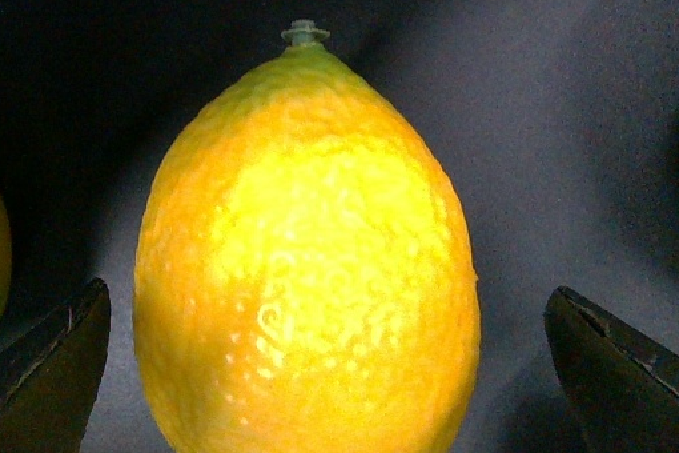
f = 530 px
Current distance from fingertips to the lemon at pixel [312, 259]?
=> 0.032 m.
